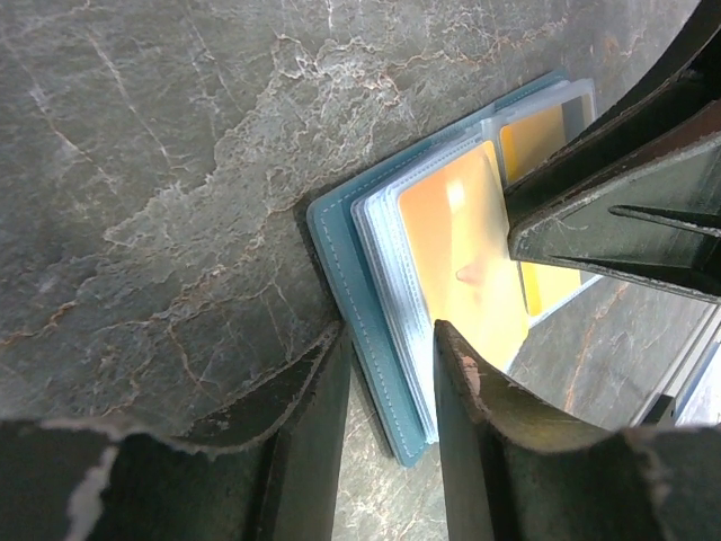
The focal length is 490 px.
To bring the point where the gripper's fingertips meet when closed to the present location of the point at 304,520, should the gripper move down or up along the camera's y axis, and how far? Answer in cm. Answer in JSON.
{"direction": "down", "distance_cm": 2.1}

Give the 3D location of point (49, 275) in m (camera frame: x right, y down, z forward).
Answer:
(-0.062, 0.001, 0.101)

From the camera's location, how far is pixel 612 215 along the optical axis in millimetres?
156

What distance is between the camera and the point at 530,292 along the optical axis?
0.661 feet

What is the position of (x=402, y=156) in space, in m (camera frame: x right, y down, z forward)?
(0.014, -0.038, 0.160)

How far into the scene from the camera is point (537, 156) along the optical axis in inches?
7.61

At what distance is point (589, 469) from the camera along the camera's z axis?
0.04 meters

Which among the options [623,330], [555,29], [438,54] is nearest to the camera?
[438,54]

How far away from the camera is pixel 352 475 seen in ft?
0.54

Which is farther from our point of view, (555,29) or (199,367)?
(555,29)

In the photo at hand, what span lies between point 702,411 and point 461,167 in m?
0.51

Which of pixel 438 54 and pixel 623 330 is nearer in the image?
pixel 438 54

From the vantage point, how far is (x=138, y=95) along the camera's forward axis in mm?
108

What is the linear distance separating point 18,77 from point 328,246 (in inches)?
3.05

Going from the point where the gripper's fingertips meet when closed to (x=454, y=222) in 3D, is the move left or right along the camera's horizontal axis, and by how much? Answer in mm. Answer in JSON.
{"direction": "right", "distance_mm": 23}

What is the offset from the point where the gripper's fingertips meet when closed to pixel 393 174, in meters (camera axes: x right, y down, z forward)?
(0.002, -0.049, 0.004)

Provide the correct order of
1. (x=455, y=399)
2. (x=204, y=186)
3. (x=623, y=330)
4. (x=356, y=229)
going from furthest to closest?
(x=623, y=330)
(x=356, y=229)
(x=204, y=186)
(x=455, y=399)

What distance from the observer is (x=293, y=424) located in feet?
0.25

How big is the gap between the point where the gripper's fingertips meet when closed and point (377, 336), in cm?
0.8

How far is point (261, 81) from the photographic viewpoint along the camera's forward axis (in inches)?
4.95

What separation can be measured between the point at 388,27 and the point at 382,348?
0.332ft

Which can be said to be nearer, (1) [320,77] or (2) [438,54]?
(1) [320,77]

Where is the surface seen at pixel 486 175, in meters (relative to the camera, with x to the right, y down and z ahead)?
(0.045, -0.034, 0.170)

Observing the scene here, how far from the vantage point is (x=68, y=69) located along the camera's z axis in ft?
0.33

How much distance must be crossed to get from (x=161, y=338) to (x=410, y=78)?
11.0 centimetres

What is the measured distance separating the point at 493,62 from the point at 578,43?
0.248ft

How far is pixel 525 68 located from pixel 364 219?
11.9 cm
